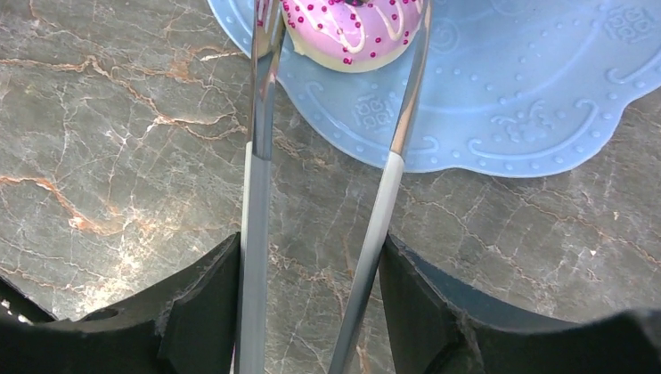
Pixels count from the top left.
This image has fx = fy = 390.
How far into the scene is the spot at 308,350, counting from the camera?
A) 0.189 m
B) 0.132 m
A) 0.189 m
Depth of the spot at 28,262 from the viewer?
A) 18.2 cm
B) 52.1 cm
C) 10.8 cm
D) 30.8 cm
A) 18.2 cm
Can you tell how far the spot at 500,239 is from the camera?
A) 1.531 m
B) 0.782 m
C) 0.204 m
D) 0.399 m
C) 0.204 m
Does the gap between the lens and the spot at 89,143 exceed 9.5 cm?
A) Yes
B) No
A) Yes
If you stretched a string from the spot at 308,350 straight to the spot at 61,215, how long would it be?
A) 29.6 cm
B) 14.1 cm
B) 14.1 cm
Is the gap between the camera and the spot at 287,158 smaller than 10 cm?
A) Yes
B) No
B) No
